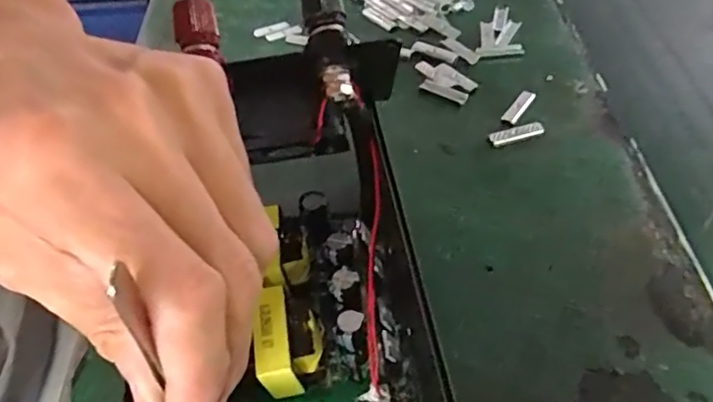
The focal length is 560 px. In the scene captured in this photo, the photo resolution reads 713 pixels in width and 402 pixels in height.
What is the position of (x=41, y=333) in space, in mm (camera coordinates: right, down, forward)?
(-207, 87, 367)

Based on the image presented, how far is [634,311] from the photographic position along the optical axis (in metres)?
0.241

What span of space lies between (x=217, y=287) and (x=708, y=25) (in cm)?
40.5

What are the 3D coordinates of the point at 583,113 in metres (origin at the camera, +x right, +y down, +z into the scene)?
(0.131, -0.050, 0.322)

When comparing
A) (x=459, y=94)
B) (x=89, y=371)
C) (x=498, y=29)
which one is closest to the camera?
(x=89, y=371)

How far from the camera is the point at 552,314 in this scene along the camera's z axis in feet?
0.804

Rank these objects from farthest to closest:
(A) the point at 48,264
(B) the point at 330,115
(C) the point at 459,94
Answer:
(C) the point at 459,94, (B) the point at 330,115, (A) the point at 48,264

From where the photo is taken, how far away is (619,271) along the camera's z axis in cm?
25.4

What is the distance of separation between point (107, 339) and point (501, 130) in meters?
0.230

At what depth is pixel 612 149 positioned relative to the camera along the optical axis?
0.302 m

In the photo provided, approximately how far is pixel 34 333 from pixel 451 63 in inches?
12.68

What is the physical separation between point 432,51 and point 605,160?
13.1 cm

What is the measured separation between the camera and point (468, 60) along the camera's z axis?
1.177 feet

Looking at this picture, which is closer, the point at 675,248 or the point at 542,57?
the point at 675,248

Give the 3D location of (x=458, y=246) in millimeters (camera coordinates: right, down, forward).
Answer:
(49, 22, 269)

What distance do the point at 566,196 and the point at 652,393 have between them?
101mm

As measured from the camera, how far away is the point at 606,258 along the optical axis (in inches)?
10.21

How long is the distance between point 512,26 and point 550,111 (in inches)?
3.47

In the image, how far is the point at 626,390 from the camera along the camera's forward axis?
8.73 inches

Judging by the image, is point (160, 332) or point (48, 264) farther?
point (48, 264)

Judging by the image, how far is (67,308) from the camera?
154 millimetres

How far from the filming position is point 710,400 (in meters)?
0.216
